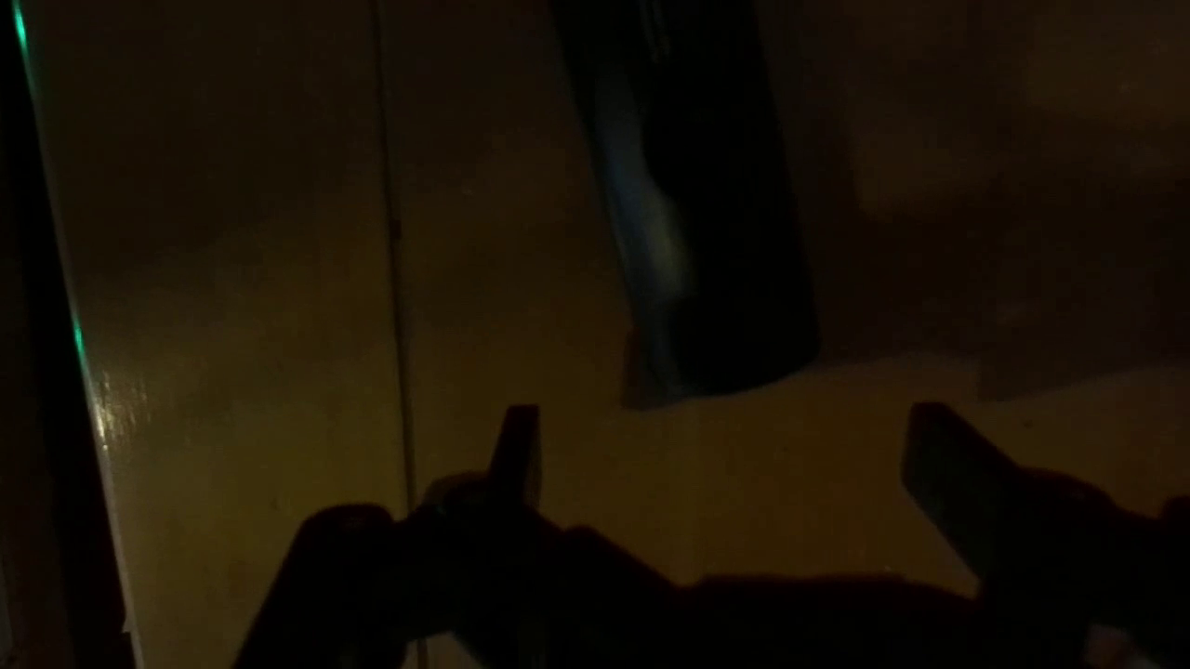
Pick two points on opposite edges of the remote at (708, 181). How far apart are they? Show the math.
Actual size ≈ 4.1 cm
Opposite edges: (606, 204), (786, 165)
Size in the image = √((786 - 606)² + (204 - 165)²) = 184 px
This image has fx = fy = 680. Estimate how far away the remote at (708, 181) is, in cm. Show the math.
Depth = focal length · actual size / size in the image = 680 · 4.1 / 184 = 15.2 cm
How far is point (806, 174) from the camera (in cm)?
16.2
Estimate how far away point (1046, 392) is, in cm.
17.9
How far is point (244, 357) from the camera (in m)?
0.170
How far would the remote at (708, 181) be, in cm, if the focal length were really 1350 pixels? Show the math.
Depth = focal length · actual size / size in the image = 1350 · 4.1 / 184 = 30.1 cm
